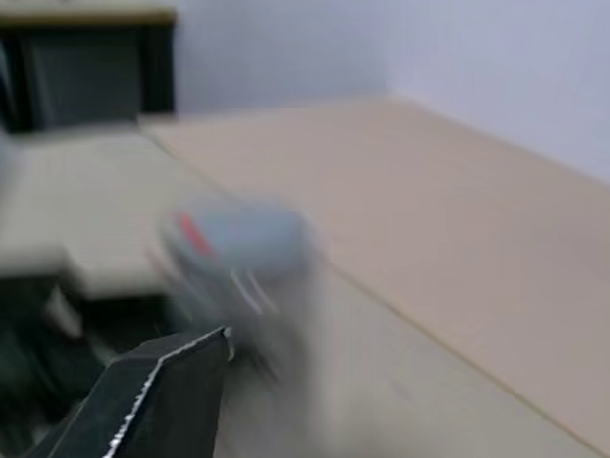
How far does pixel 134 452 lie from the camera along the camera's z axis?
6.5 cm

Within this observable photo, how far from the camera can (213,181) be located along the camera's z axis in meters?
0.645

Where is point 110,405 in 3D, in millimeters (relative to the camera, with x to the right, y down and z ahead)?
(-21, 19, 69)

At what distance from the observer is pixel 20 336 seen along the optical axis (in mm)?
228

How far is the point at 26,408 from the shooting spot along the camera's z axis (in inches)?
8.69

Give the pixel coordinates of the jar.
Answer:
[242,262]

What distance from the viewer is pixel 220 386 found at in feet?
0.322

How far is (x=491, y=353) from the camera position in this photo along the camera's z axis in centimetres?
40.9

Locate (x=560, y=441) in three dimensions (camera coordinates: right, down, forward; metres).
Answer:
(0.144, 0.120, 0.339)

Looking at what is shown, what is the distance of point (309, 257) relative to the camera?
0.239 m

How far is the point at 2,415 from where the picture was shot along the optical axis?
0.221m
